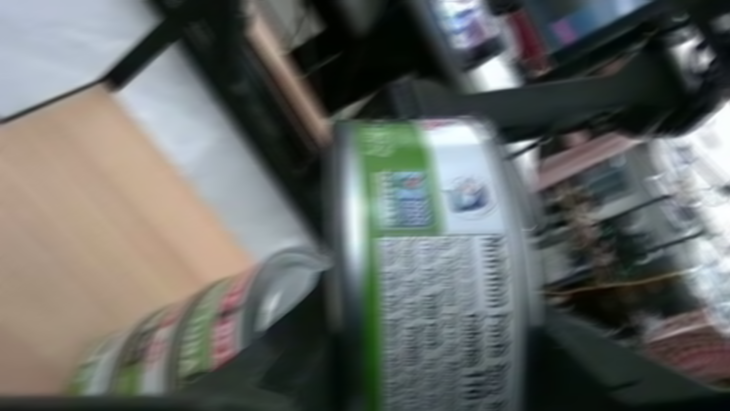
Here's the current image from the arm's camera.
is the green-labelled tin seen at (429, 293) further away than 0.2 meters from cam no
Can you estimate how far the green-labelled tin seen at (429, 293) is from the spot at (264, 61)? ~0.470 meters
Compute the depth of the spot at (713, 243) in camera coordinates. ~4.188 meters
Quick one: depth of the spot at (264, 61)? ~0.503 meters
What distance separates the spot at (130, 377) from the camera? ~0.155 meters
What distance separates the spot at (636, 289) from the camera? ~4.101 meters
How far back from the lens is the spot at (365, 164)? ~0.090 meters
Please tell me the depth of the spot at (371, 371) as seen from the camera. ~0.078 meters
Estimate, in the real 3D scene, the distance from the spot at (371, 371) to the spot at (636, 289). ~4.741 meters
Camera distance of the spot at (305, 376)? ~0.067 meters
